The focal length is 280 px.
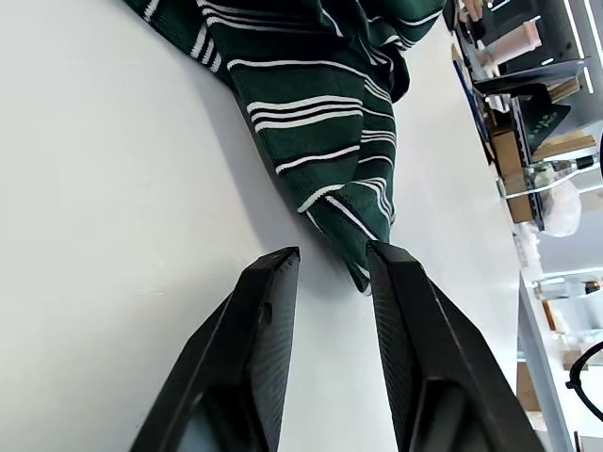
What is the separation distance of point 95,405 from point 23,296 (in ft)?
0.114

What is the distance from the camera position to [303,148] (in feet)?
0.471

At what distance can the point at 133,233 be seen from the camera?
97mm

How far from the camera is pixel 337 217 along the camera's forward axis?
139mm

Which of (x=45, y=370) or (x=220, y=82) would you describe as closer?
(x=45, y=370)

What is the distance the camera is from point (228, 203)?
0.424ft

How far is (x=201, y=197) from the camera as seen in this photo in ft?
0.394

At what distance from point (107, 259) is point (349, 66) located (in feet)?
0.536

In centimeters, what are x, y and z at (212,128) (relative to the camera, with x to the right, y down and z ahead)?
(-4.7, -5.4, 13.5)

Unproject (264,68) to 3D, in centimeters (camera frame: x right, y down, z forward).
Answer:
(-2.4, -8.7, 14.3)

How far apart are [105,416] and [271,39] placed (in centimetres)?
17.0

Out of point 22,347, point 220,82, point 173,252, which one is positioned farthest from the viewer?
point 220,82

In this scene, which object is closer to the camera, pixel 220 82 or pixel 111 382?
pixel 111 382

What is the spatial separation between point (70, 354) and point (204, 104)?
113 millimetres

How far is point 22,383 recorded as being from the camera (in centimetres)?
6.9

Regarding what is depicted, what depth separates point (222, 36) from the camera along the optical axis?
0.134m

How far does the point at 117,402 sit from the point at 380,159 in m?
0.173

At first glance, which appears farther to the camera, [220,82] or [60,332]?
[220,82]

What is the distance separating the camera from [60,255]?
0.267 ft

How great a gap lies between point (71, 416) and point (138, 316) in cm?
2.9

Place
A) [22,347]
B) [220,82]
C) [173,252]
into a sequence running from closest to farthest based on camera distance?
[22,347] < [173,252] < [220,82]

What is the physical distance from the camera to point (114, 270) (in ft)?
0.294

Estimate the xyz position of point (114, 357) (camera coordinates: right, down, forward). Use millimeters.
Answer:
(-58, 34, 84)
